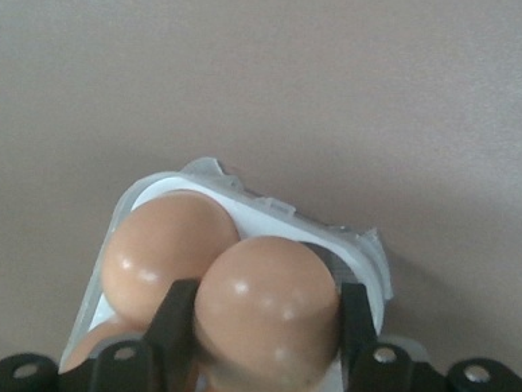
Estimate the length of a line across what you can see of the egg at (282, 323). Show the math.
True span ~ 3.8 cm
Edge pixels: (194, 323), (338, 323)
Span in pixels = 338 - 194 = 144 px
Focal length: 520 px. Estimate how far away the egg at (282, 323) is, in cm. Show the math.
Distance = focal length * true span / span in pixels = 520 * 3.8 / 144 = 13.7 cm
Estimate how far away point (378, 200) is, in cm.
19.8
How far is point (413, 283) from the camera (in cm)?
19.3
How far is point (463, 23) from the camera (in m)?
0.195
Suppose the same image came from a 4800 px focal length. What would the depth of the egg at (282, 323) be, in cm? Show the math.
Distance = focal length * true span / span in pixels = 4800 * 3.8 / 144 = 126.7 cm
